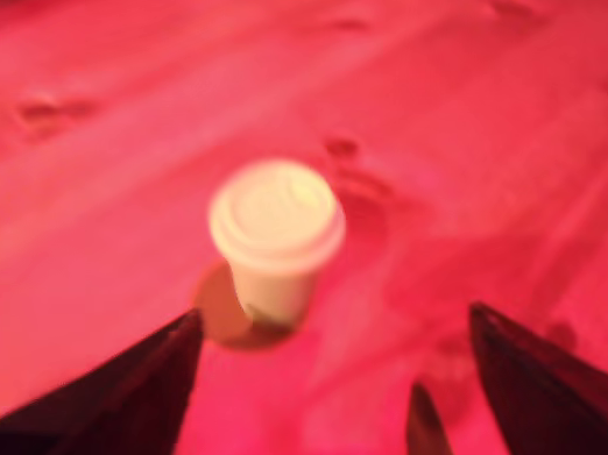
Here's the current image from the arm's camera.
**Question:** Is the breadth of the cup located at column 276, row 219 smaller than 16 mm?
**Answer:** No.

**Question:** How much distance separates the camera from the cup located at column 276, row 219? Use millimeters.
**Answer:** 135

